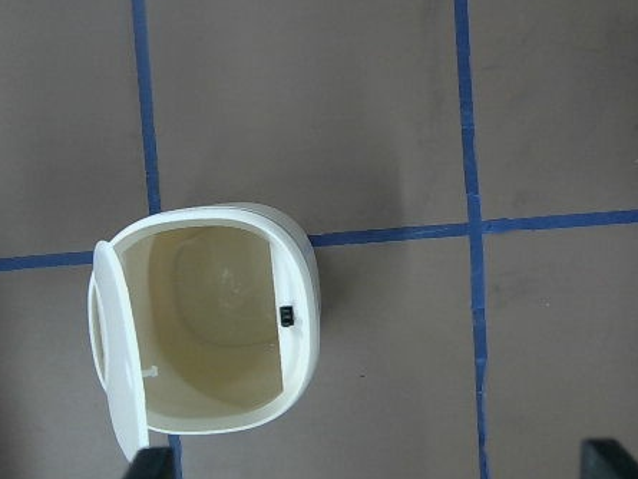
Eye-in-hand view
Is the spot at pixel (562, 142) at less than 90 cm from the camera?
Yes
Range to the spot at pixel (291, 451)? [cm]
52.4
please estimate depth for the spot at pixel (426, 419)
[cm]
51.5
How far is the spot at pixel (594, 254) from me, looking through this camera? [cm]
49.3
